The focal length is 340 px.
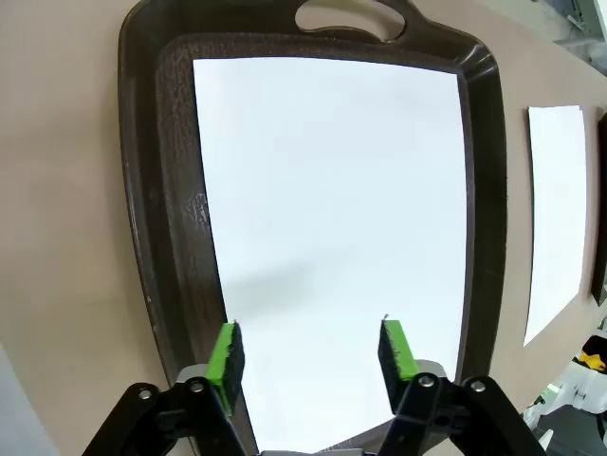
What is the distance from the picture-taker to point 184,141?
0.176 metres

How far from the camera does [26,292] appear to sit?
0.501 ft

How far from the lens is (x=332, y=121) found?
8.30 inches

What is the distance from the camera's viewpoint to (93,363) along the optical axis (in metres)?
0.175

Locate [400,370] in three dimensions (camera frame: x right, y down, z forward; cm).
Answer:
(3.4, 4.8, 10.7)

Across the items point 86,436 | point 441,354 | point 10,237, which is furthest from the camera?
point 441,354

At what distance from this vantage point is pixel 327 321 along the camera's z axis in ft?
0.763

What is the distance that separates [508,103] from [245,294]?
0.319 metres

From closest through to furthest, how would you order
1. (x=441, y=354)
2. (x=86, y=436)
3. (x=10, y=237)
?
1. (x=10, y=237)
2. (x=86, y=436)
3. (x=441, y=354)

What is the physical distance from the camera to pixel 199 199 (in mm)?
185

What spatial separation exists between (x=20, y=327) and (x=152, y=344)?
89 millimetres

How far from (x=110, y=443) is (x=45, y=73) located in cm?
18.7

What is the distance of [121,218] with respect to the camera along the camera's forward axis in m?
0.174

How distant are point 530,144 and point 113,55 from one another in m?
0.404

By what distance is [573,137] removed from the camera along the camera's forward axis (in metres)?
0.380

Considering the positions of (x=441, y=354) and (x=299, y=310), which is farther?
(x=441, y=354)

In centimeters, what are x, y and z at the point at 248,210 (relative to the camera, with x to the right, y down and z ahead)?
(-3.1, -1.1, 19.7)

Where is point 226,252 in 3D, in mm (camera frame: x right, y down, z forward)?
(-44, 14, 195)

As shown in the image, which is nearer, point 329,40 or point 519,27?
point 329,40

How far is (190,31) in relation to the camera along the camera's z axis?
0.536 ft

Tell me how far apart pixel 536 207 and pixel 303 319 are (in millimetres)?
316

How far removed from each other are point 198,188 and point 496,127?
246mm

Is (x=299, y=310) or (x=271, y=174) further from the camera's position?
(x=299, y=310)
